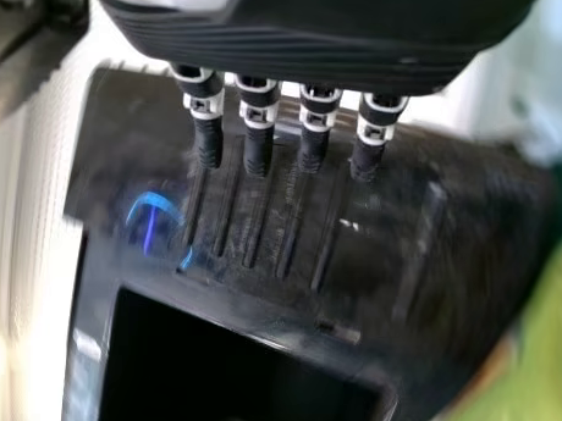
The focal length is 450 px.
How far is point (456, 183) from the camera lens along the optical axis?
0.20 m

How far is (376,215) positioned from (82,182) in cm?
16.0

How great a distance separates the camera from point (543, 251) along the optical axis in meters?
0.19

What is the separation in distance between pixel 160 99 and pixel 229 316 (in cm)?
11.7

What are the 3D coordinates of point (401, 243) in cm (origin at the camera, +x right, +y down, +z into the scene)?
(5.5, 1.5, 20.6)

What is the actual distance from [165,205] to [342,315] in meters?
0.10

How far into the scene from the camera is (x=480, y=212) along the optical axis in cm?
19.8

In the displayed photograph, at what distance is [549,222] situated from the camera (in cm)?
19.0

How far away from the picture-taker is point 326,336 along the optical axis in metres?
0.21

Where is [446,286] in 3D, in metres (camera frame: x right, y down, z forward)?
(0.076, 0.036, 0.201)

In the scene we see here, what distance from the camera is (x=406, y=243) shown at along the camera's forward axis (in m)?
0.20

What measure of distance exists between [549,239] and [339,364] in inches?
4.59

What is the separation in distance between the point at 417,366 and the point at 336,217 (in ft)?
0.27

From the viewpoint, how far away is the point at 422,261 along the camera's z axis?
20.4 centimetres

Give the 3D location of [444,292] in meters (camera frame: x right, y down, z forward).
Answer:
(0.075, 0.038, 0.202)

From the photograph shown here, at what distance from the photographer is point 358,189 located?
209 mm

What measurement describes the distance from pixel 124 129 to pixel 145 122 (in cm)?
1.4

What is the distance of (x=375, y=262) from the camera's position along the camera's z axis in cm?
20.8
